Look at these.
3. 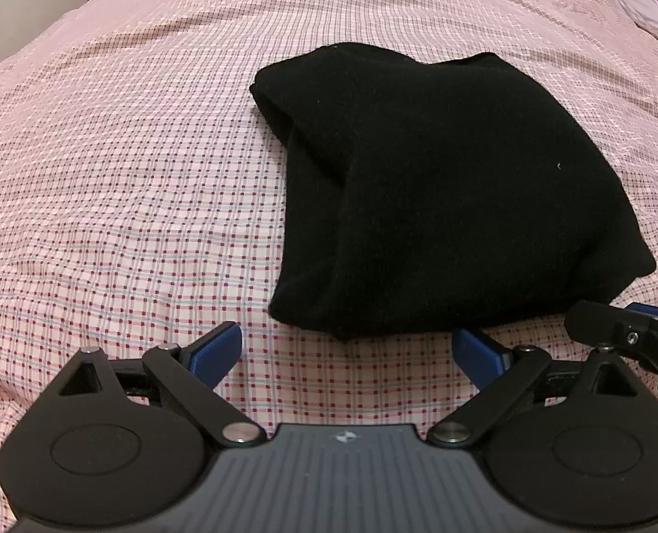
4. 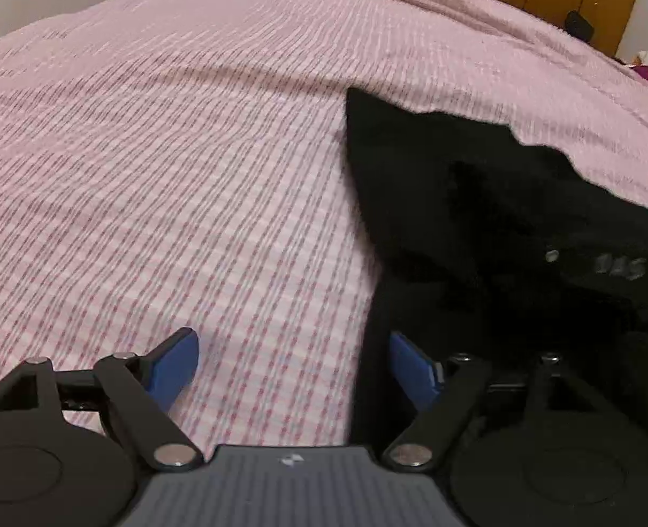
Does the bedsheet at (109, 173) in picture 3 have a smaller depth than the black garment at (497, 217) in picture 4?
no
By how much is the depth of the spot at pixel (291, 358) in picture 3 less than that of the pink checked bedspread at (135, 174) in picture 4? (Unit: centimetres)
5.5 cm
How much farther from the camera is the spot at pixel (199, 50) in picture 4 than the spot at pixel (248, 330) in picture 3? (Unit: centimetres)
19.2 cm
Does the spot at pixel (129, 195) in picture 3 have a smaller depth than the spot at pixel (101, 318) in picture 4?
no
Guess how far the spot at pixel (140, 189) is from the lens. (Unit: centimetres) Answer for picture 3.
22.3 cm
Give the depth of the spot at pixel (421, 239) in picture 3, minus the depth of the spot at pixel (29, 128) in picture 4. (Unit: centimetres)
-8.8 cm
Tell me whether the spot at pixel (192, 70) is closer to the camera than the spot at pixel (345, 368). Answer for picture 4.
no
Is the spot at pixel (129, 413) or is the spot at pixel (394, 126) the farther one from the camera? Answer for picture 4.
the spot at pixel (394, 126)
